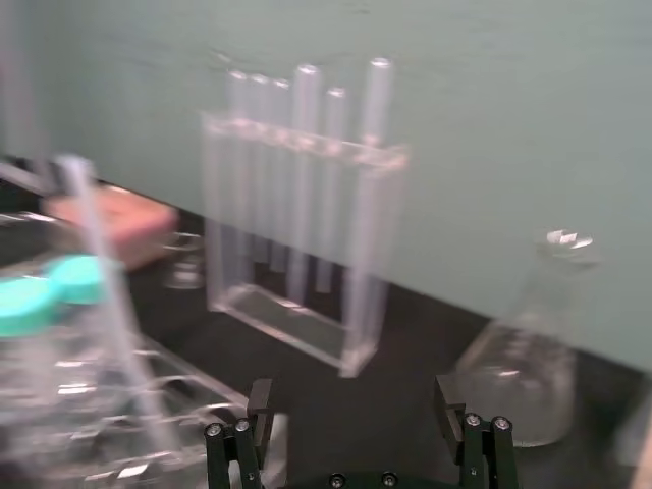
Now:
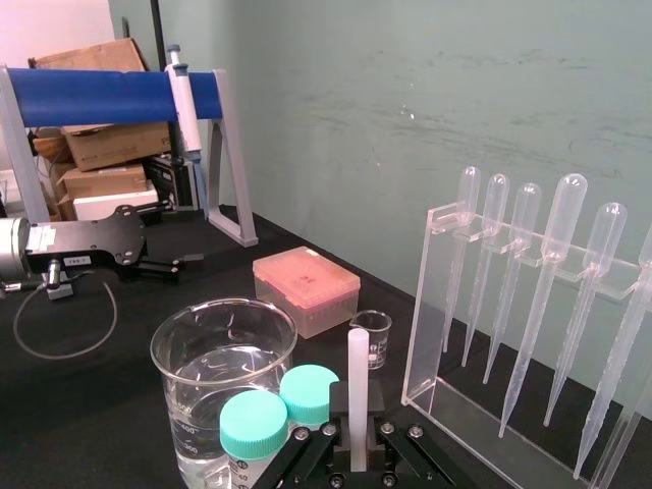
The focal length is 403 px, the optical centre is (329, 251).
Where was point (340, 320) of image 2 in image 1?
[155, 252]
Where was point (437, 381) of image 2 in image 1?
[247, 287]
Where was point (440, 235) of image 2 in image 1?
[223, 141]
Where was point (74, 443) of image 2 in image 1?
out of view
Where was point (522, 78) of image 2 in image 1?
[317, 20]
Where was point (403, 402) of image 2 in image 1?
[211, 308]
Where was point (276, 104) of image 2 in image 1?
[74, 43]
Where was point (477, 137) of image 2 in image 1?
[285, 77]
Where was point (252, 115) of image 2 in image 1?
[44, 56]
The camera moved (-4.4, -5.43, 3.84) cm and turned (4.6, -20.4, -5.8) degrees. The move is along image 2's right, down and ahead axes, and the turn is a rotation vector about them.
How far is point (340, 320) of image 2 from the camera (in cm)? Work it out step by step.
Same point in image 1: (155, 252)
Lens distortion: small
Corrected for the turn = (155, 252) rotated by (-4.6, 20.4, 5.8) degrees = (307, 274)
Parallax in y = 274 - 320 = -46 px
Pixels from centre = 274 - 251 = 23 px
Depth = (focal length * move down - pixels from centre * move ahead) / parallax = (403 * (-5.43) - 23 * 3.84) / (-46) = (-2188.29 - 88.32) / (-46) = -2276.61 / (-46) = 49.5 cm
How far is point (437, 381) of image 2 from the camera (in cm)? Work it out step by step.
Same point in image 1: (247, 287)
Lens distortion: small
Corrected for the turn = (247, 287) rotated by (-4.6, 20.4, 5.8) degrees = (387, 318)
Parallax in y = 318 - 381 = -63 px
Pixels from centre = 318 - 251 = 67 px
Depth = (focal length * move down - pixels from centre * move ahead) / parallax = (403 * (-5.43) - 67 * 3.84) / (-63) = (-2188.29 - 257.28) / (-63) = -2445.57 / (-63) = 38.8 cm
